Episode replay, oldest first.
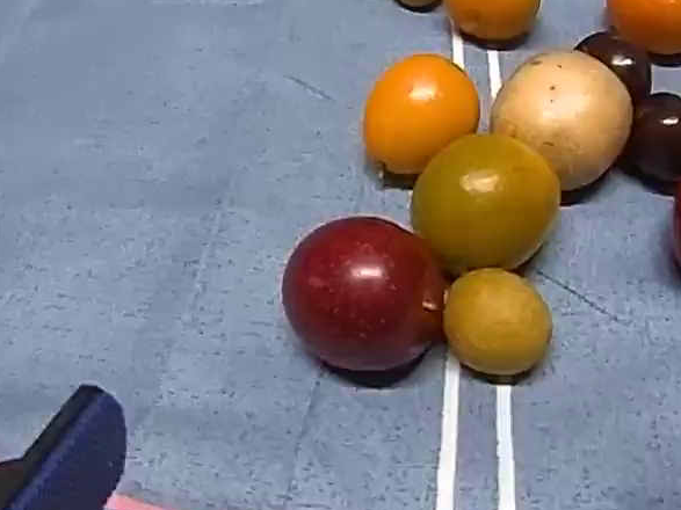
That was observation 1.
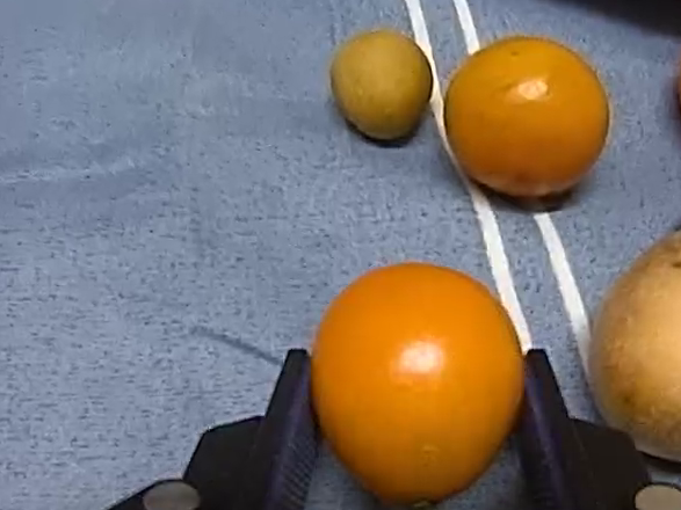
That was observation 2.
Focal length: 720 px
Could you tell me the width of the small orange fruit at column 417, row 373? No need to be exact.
33 mm
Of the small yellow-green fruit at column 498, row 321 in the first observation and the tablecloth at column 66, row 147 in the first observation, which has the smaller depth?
The small yellow-green fruit is closest.
